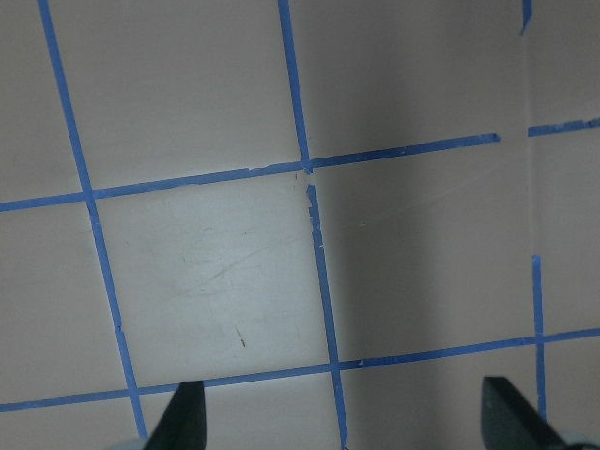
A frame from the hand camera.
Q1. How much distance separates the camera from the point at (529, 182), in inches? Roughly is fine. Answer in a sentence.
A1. The point at (529, 182) is at a depth of 19 in.

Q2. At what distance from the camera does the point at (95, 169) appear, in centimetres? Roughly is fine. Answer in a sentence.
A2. The camera is separated from the point at (95, 169) by 49 cm.

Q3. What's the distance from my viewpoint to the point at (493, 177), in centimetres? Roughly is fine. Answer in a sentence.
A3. The point at (493, 177) is at a depth of 49 cm.

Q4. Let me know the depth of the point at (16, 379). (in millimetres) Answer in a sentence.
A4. Seen from the camera, the point at (16, 379) lies at a depth of 540 mm.

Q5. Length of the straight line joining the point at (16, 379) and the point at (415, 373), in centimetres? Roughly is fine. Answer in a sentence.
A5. Taking depth into account, the point at (16, 379) and the point at (415, 373) are 47 cm apart.

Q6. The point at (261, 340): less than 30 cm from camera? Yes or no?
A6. no

